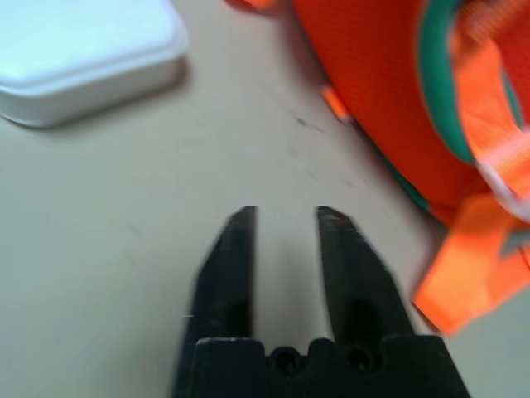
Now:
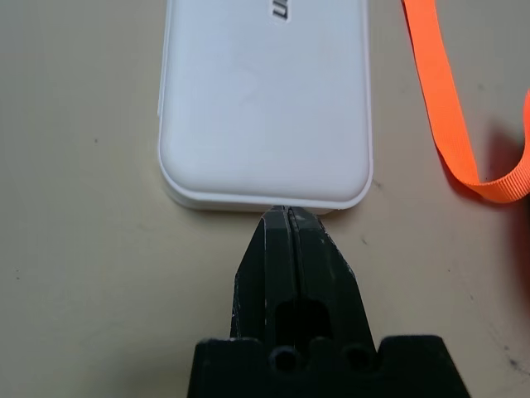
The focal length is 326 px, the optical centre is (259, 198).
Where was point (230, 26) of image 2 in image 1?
out of view
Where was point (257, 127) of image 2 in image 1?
out of view
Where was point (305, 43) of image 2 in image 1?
out of view
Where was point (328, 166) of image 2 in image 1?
out of view
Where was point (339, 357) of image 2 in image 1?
on the gripper
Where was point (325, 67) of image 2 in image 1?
out of view
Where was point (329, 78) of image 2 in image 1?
out of view
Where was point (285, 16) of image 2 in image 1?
out of view
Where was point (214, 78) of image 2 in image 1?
out of view
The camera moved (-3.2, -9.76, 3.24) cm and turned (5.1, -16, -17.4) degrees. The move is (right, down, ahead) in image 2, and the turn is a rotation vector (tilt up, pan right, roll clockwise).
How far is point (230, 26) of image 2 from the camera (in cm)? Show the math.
Match in image 1: out of view, so can't triangulate
Depth ≈ 13.3 cm
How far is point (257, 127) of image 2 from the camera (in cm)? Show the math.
Match in image 1: out of view, so can't triangulate
Depth ≈ 12.7 cm
